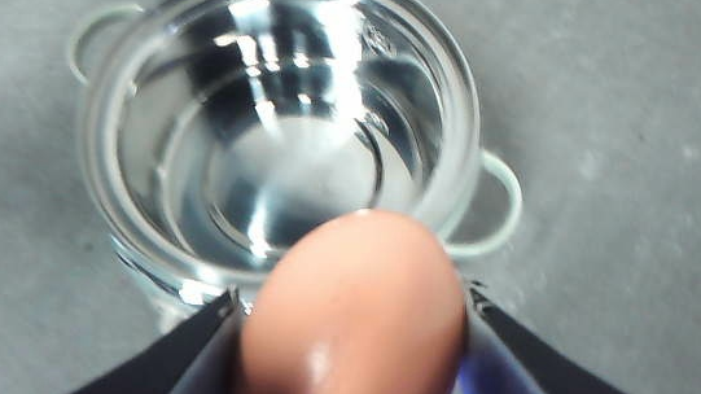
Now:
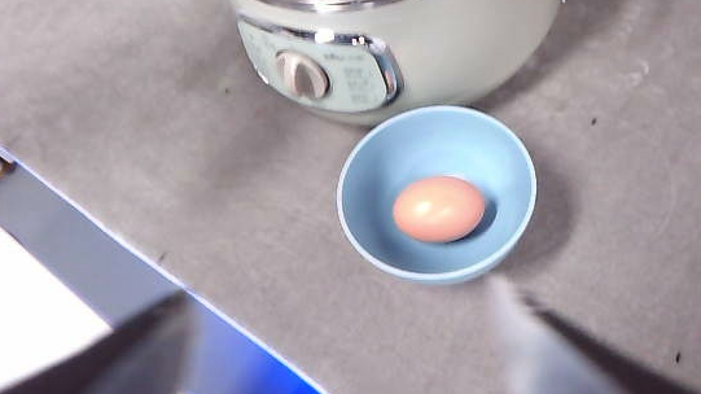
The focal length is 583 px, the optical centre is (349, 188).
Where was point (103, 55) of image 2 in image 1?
out of view
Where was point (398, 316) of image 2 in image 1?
out of view
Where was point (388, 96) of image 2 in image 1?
hidden
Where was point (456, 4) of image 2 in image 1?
hidden
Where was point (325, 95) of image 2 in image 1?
hidden
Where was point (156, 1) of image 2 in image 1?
[7, 101]
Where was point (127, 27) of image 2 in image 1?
out of view
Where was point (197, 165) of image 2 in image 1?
[48, 345]
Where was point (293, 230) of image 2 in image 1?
out of view
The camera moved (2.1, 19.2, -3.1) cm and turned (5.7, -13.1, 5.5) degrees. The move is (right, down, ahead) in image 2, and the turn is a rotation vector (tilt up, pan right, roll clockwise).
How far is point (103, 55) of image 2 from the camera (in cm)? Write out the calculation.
In image 1: out of view, so can't triangulate
Depth by eye ~ 57.9 cm
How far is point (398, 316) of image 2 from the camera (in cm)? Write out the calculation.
In image 1: out of view, so can't triangulate
Depth by eye ~ 37.6 cm
